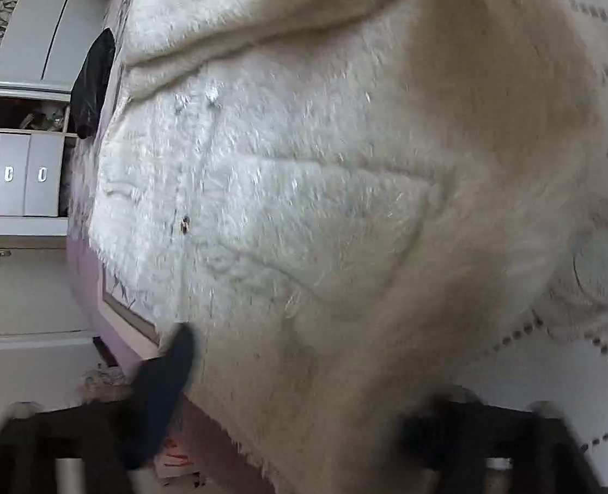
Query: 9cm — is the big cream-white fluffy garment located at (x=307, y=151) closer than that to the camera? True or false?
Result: False.
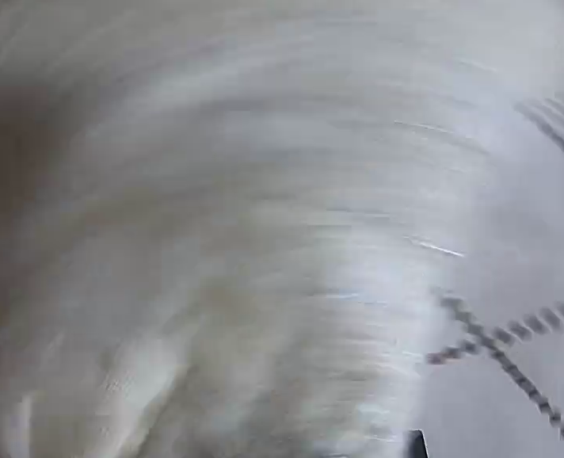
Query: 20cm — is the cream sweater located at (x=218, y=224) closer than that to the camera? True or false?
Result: True.
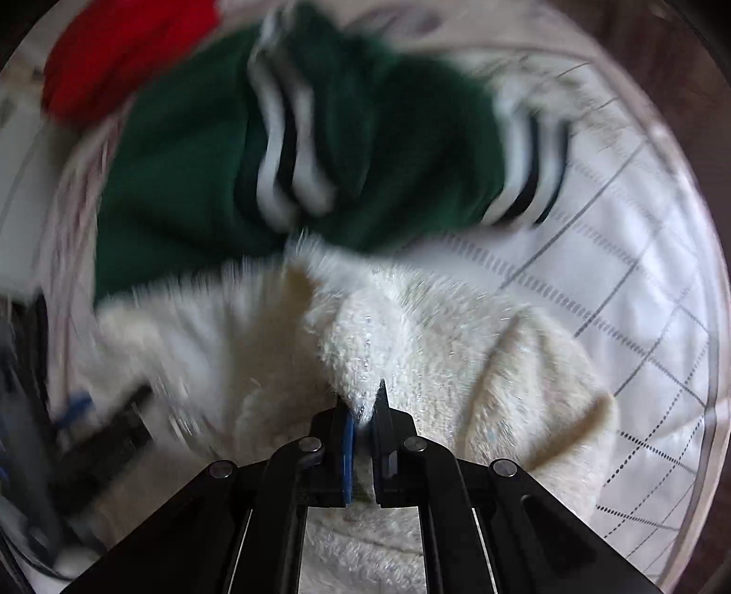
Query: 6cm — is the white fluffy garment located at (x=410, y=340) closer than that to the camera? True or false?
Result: False.
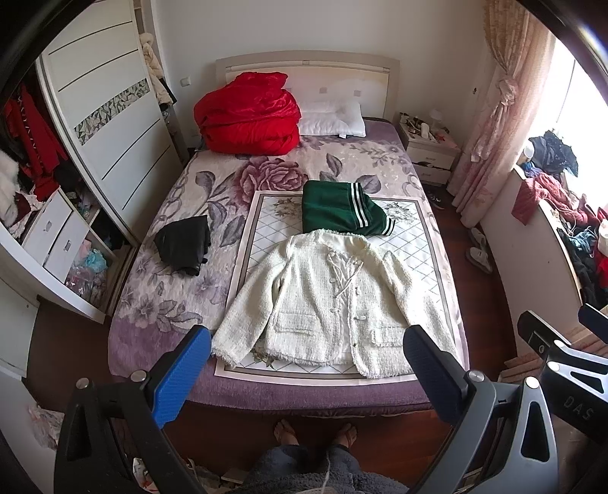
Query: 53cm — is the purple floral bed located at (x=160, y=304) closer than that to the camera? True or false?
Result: False.
